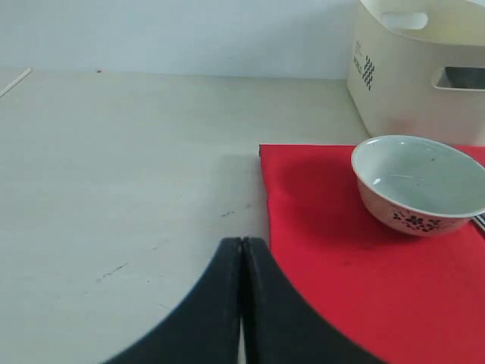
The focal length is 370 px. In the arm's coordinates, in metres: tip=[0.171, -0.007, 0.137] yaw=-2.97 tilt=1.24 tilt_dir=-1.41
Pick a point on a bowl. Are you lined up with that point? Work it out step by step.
Bowl: at (417, 178)
Spot straight below the gripper: below the picture
Error right in the picture ≈ 0.188 m
Error up in the picture ≈ 0.223 m
Picture right, in the arm's axes = (cos(yaw), sin(yaw)) = (cos(-2.97), sin(-2.97)) = (-0.985, -0.171)
Picture up, in the arm's axes = (-sin(yaw), cos(yaw)) = (0.171, -0.985)
Move = error right × picture right + error up × picture up = 0.188 × (-0.985, -0.171) + 0.223 × (0.171, -0.985) = (-0.147, -0.252) m
Goal = tip + move = (0.171, -0.007) + (-0.147, -0.252) = (0.024, -0.259) m
Distance to move = √((-0.147)² + (-0.252)²) = 0.292 m
Lined up (within 0.02 m)? 0.292 ≥ 0.02, so no
